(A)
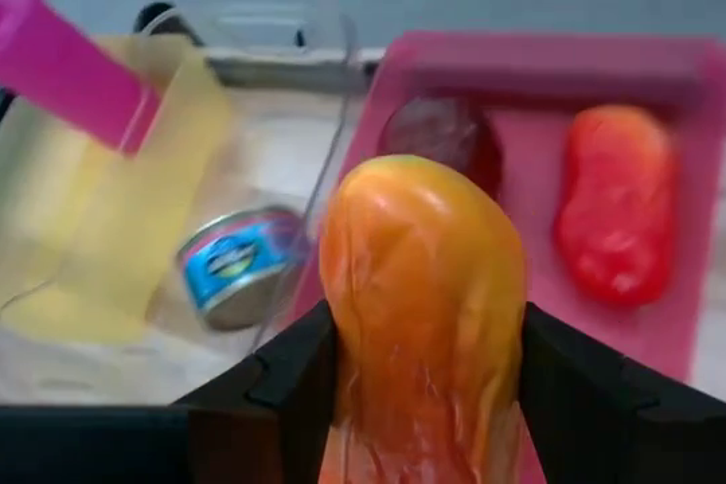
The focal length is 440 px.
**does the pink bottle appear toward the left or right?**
Left.

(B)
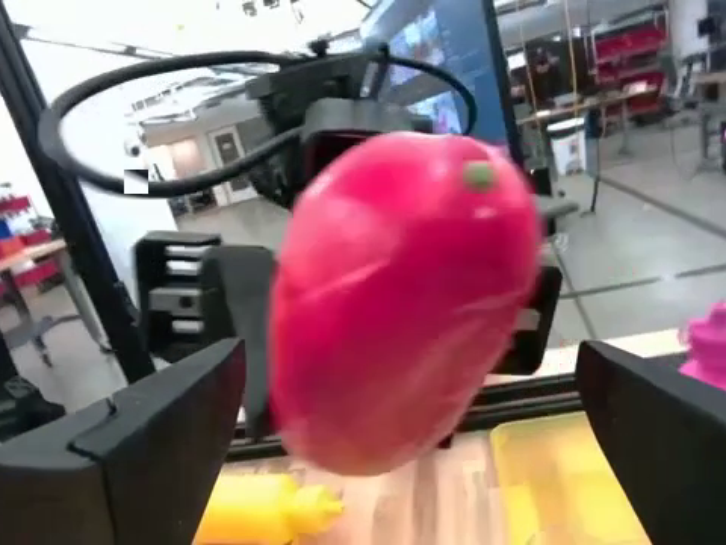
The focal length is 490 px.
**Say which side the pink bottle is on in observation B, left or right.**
Right.

